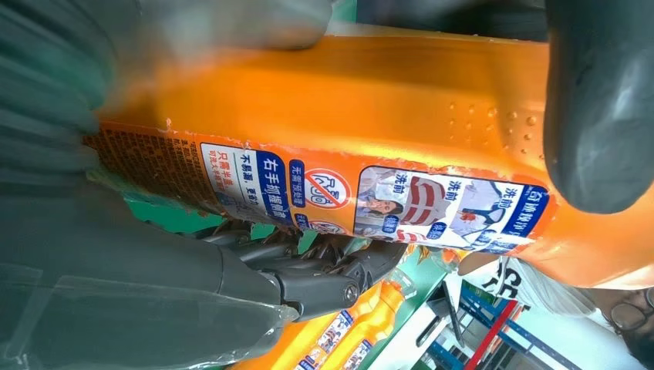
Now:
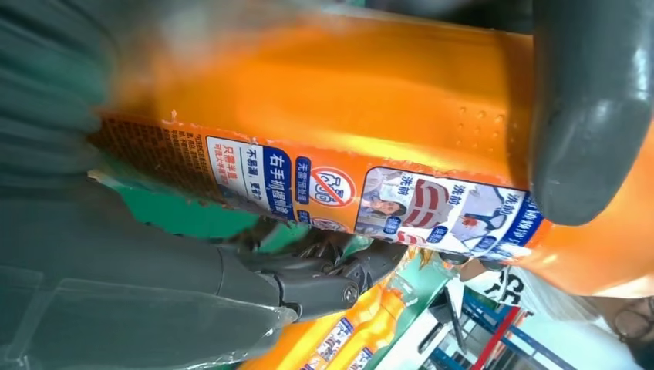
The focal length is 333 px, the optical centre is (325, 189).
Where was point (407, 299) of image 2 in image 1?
[406, 292]
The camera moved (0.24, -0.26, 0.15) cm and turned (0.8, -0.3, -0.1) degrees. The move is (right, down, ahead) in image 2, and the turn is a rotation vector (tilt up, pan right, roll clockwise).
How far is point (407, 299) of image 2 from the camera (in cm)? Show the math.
In image 1: (406, 292)
Lens distortion: small
Corrected for the turn = (406, 292) rotated by (-0.8, 0.3, 0.1) degrees = (408, 297)
Shift in y = 297 − 299 = -2 px, too small to triangulate
Depth ≈ 51.1 cm
